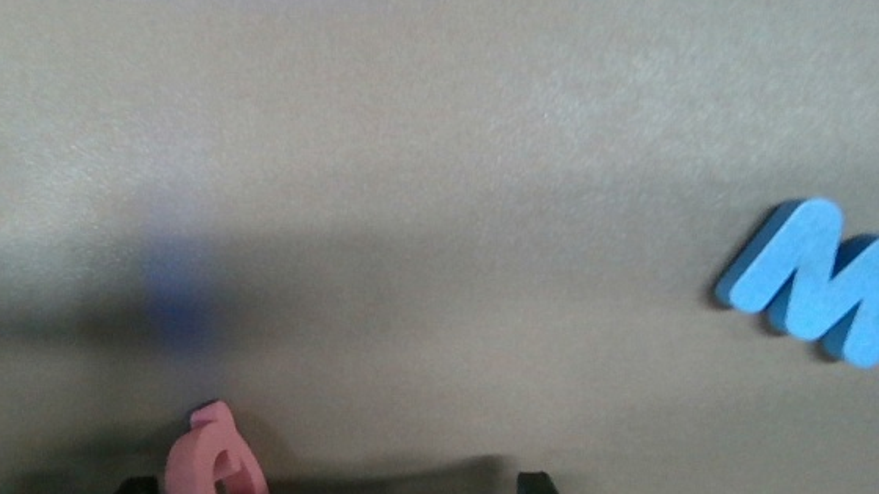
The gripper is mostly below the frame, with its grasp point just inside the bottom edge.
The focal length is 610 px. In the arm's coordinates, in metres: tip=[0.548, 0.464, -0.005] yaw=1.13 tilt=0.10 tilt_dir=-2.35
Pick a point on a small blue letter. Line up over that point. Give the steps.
Small blue letter: at (813, 281)
Where the gripper would land: (340, 482)
Error right in the image ~ 0.114 m
Error up in the image ~ 0.055 m
Image right, in the arm's axes = (cos(yaw), sin(yaw)) = (cos(1.13), sin(1.13)) = (0.427, 0.904)
Image up, in the arm's axes = (-sin(yaw), cos(yaw)) = (-0.904, 0.427)
Move = error right * image right + error up * image up = 0.114 * (0.427, 0.904) + 0.055 * (-0.904, 0.427) = (-0.001, 0.127) m
Target = tip + move = (0.548, 0.464) + (-0.001, 0.127) = (0.547, 0.591) m
Length of the move = sqrt((-0.001)**2 + 0.127**2) = 0.127 m
Lined up already (within 0.02 m)? 0.127 >= 0.02, so no
